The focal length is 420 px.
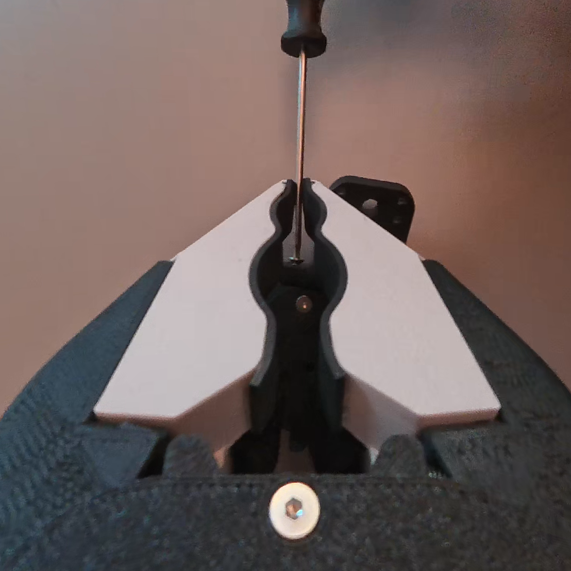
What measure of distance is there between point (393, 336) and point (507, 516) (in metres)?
0.032

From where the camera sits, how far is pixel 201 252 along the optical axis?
99 millimetres

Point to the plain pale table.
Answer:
[23, 48]

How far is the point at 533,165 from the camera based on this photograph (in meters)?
0.172

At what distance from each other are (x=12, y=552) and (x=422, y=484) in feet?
0.163

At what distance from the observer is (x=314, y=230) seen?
122 millimetres

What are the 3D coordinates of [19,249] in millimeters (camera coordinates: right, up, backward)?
(-109, 18, -177)

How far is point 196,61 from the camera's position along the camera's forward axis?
181 mm

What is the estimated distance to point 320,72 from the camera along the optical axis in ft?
0.586

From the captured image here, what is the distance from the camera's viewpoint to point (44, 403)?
2.80 inches

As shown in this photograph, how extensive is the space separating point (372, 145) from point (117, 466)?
0.156 meters

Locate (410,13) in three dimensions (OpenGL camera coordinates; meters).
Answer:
(0.062, 0.133, -0.179)

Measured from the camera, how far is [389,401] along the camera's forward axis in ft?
0.227

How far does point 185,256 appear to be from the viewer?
0.322 feet
